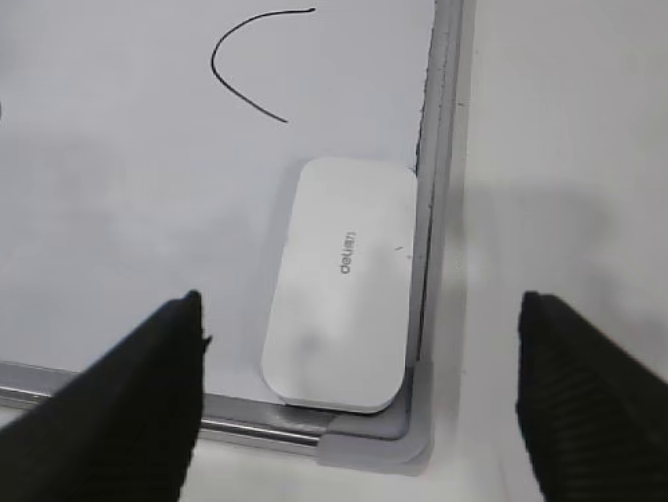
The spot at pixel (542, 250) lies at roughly 35.3 cm from the camera.
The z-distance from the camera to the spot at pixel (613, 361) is 9.3 cm.
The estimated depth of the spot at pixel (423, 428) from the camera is 29.5 cm.
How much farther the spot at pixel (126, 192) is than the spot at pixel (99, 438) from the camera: 29.4 cm.
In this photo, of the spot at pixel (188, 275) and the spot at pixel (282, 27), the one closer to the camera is the spot at pixel (188, 275).
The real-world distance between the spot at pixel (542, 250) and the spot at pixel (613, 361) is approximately 27.1 cm.
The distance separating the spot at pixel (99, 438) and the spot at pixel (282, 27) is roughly 40.6 cm.
